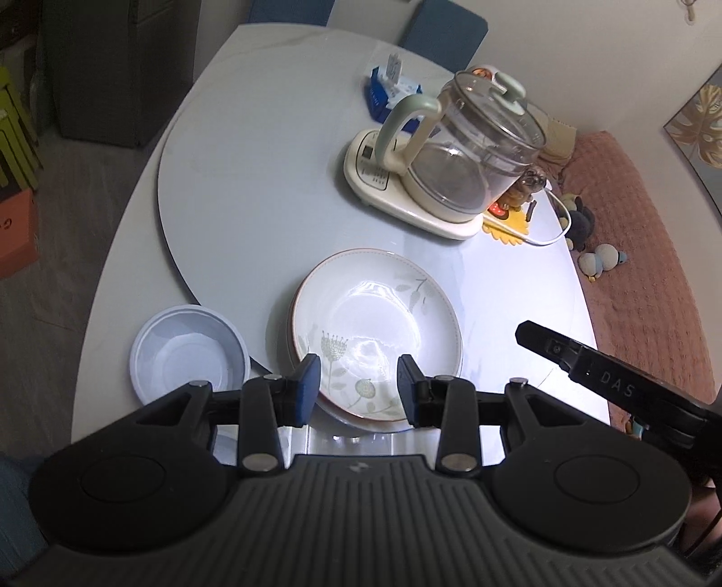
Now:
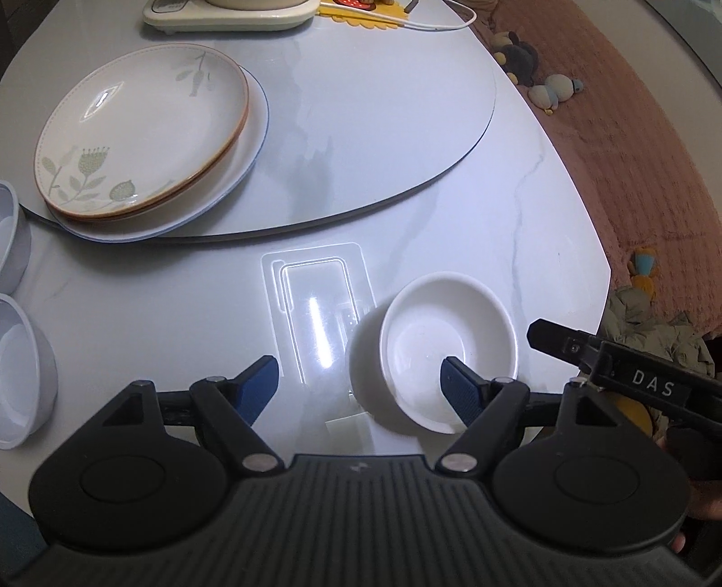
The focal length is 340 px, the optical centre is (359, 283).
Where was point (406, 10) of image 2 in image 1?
[527, 218]
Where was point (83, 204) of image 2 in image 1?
[340, 394]
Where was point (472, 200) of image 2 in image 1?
hidden
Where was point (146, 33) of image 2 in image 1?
[340, 187]
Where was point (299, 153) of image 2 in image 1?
[463, 371]
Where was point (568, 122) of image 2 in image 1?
[606, 290]
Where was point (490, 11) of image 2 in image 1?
[562, 166]
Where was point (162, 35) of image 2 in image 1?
[356, 200]
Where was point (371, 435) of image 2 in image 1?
hidden
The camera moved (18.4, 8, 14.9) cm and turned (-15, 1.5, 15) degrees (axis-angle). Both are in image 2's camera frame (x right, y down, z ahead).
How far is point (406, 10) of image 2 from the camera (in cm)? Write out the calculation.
In image 1: (527, 218)
Lens distortion: too large to triangulate
Estimated depth ≈ 42.4 cm
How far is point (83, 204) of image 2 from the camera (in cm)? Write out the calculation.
In image 1: (340, 394)
Lens distortion: too large to triangulate
Estimated depth ≈ 17.4 cm
